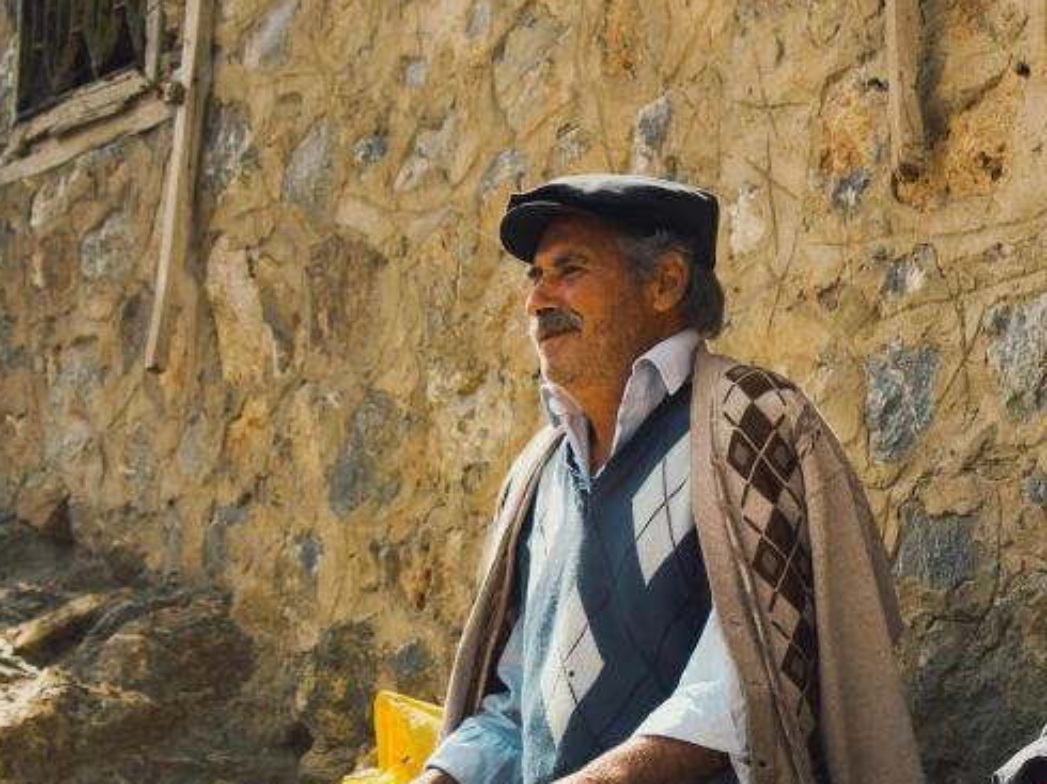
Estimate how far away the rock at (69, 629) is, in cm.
547.7
